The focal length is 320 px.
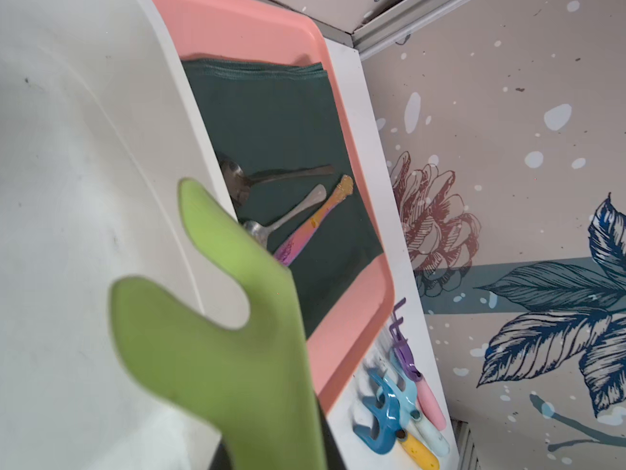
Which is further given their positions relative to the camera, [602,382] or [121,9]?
[602,382]

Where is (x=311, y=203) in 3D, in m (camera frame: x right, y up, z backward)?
(-0.004, 0.034, -0.358)

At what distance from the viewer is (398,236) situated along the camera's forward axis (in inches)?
22.15

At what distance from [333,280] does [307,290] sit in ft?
0.150

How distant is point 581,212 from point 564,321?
0.559ft

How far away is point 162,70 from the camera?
0.485 ft

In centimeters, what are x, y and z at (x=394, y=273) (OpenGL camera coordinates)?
(12.4, -5.5, -52.8)

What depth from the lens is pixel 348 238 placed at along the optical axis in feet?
1.330

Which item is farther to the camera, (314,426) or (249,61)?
(249,61)

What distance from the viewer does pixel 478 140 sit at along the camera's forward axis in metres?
0.565

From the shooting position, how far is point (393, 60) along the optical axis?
0.598 m

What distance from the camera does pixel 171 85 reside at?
5.86 inches

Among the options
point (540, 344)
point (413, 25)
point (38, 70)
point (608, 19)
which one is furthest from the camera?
point (540, 344)

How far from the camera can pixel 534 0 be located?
48.2 centimetres

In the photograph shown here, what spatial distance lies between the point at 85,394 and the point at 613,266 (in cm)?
66.2

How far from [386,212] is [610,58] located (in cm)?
33.8

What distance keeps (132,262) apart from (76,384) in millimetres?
66

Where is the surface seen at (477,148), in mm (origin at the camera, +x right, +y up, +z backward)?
(271, 138, -569)

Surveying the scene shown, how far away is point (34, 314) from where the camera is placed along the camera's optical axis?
0.490ft

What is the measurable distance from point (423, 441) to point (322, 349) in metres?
0.270

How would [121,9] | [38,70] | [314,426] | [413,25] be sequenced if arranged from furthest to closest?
[413,25]
[38,70]
[121,9]
[314,426]

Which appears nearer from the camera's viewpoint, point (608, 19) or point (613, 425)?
point (608, 19)

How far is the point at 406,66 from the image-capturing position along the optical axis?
59.1cm
